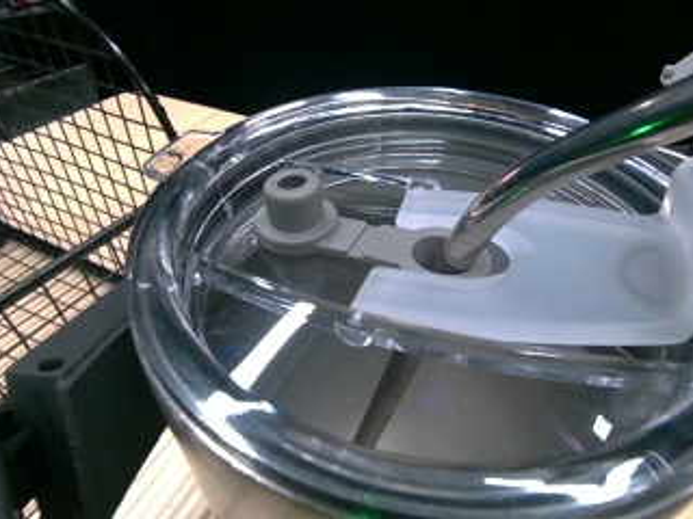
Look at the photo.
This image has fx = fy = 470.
(1) Quick one: depth of the spot at (x=48, y=254)?
Solution: 314 millimetres.
(2) What's the camera depth reading for the spot at (x=76, y=197)?
Solution: 365 millimetres.
(3) Give the depth of the spot at (x=24, y=158) relative to the camera.
Solution: 413 millimetres.
(4) Depth reading at the spot at (x=5, y=208)?
Solution: 359 millimetres.
(5) Between the spot at (x=24, y=158) and the spot at (x=48, y=254), how far is it?
Solution: 152 millimetres.
(6) how far between the spot at (x=5, y=208) and the spot at (x=76, y=197)
Solution: 49 millimetres.
